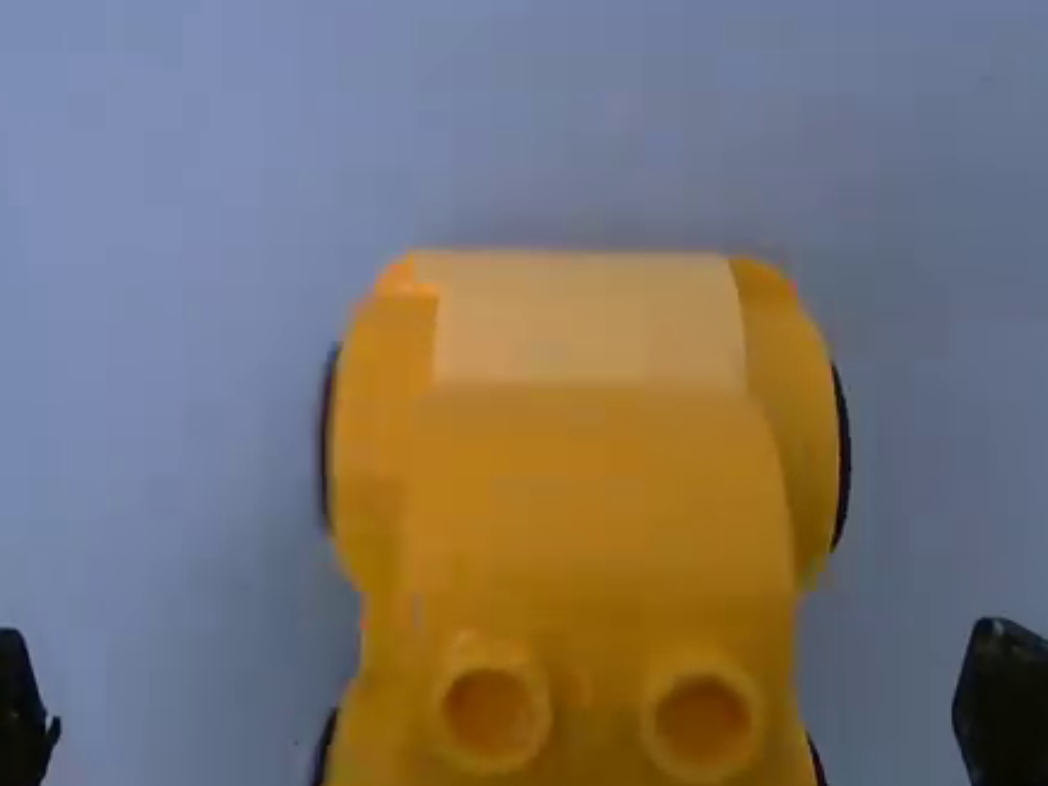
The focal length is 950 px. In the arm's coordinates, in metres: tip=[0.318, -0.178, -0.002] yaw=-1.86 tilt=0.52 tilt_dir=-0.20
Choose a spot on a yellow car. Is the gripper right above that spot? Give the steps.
Yellow car: pixel (611, 777)
Going straight down, the gripper lands at: (499, 678)
Offset right in the picture ≈ 0.010 m
Offset up in the picture ≈ -0.003 m
Picture right, in the arm's axes = (cos(yaw), sin(yaw)) = (cos(-1.86), sin(-1.86)) = (-0.285, -0.958)
Picture up, in the arm's axes = (-sin(yaw), cos(yaw)) = (0.958, -0.285)
Move = offset right * picture right + offset up * picture up = 0.010 * (-0.285, -0.958) + (-0.003) * (0.958, -0.285) = (-0.006, -0.009) m
Goal = tip + move = (0.318, -0.178) + (-0.006, -0.009) = (0.312, -0.187) m
Length of the move = sqrt((-0.006)^2 + (-0.009)^2) = 0.011 m
Lined up (within 0.02 m)? 0.011 < 0.02, so yes
